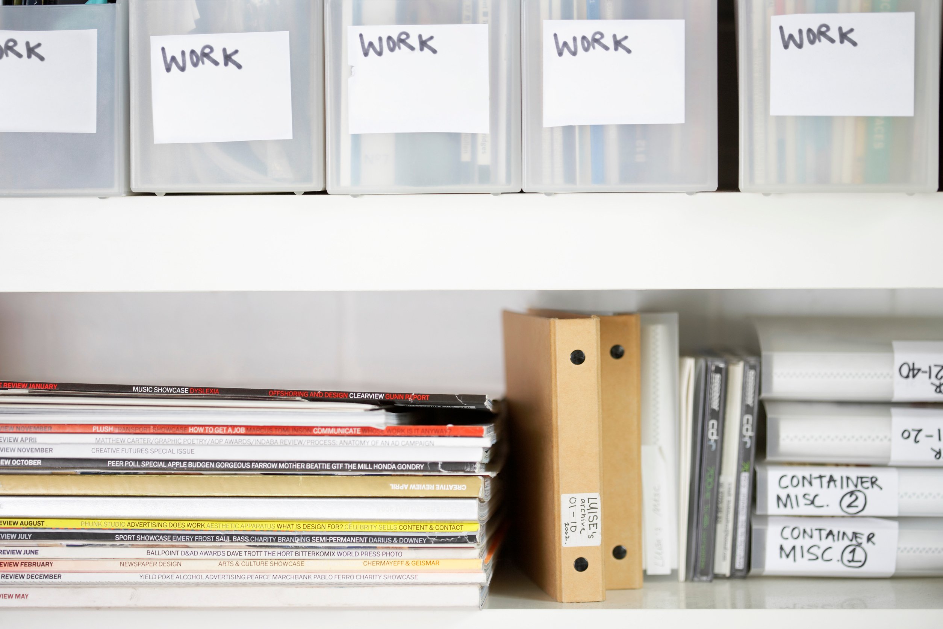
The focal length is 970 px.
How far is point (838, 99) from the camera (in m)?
0.504
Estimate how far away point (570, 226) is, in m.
0.525
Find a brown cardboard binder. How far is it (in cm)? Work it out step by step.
Position in the image: (557, 451)
Endpoints: (546, 318), (569, 602)
Size in pixels = sqrt((569 - 546)^2 + (602 - 318)^2) = 285 px
Actual size ≈ 16.7 cm
Depth = focal length * actual size / size in pixels = 970 * 16.7 / 285 = 56.8 cm
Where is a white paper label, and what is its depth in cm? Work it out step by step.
Position in the image: (419, 78)
Endpoints: (349, 78), (486, 78)
Size in pixels = 486 - 349 = 137 px
Actual size ≈ 7.3 cm
Depth = focal length * actual size / size in pixels = 970 * 7.3 / 137 = 51.7 cm
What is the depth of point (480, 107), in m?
0.513
